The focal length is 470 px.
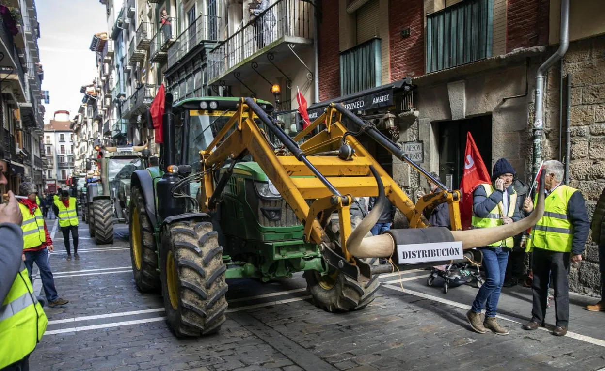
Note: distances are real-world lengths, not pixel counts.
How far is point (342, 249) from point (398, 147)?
1461mm

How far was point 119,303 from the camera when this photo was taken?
20.4 ft

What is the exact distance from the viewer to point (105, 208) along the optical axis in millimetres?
12289

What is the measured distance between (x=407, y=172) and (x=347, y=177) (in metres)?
5.77

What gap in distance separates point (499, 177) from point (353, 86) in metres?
6.87

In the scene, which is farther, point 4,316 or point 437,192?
point 437,192

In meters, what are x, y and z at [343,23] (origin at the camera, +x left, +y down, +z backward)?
(-1.02, -4.03, -11.63)

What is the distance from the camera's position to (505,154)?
7676 millimetres

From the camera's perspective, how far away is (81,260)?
393 inches

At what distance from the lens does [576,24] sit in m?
6.46

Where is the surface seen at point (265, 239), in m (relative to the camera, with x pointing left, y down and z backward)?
(0.40, 0.58, -5.10)

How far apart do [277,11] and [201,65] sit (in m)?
5.88

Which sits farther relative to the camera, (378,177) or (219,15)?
(219,15)

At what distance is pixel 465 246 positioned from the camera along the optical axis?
350 cm

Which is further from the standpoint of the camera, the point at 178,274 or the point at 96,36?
the point at 96,36

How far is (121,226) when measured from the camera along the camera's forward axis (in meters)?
18.1

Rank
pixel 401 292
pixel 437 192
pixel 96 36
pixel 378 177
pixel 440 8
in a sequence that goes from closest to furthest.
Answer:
1. pixel 378 177
2. pixel 437 192
3. pixel 401 292
4. pixel 440 8
5. pixel 96 36

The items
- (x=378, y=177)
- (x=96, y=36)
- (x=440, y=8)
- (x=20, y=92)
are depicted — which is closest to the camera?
(x=378, y=177)

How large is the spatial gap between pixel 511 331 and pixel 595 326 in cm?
98

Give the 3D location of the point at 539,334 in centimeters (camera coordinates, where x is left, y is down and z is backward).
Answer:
(-243, 153, -479)

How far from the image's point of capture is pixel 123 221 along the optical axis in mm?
12680

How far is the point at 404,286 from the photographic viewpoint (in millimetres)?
6926

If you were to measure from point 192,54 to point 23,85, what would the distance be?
13.9 meters
